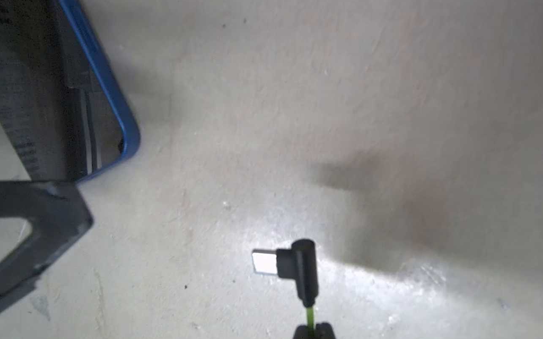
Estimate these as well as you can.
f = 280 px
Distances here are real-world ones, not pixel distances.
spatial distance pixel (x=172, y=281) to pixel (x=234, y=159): 7.5 cm
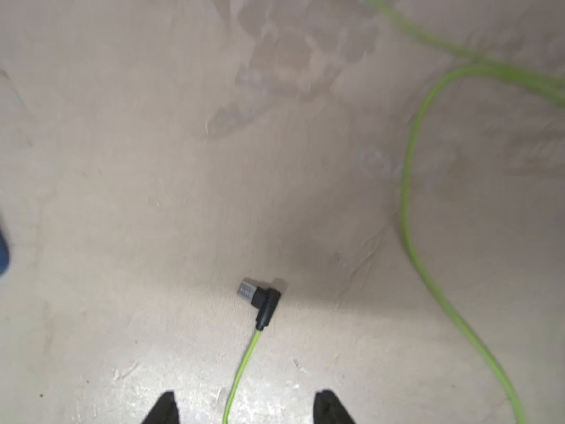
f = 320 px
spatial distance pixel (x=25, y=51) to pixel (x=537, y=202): 27.3 cm
